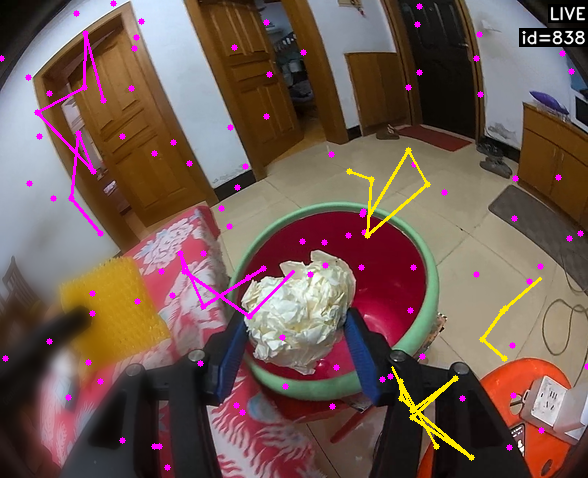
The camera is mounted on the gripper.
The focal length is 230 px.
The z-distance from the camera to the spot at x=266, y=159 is 2.00 m.
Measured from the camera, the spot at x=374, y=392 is 0.06 m away.
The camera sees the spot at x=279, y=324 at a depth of 0.09 m.
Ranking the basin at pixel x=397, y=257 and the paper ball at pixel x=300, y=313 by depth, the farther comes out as the basin.
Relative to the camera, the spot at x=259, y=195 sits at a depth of 1.61 m.
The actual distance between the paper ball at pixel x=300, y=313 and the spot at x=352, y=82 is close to 2.26 m.
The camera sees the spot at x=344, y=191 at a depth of 1.32 m.
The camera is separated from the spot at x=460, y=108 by 1.39 m.
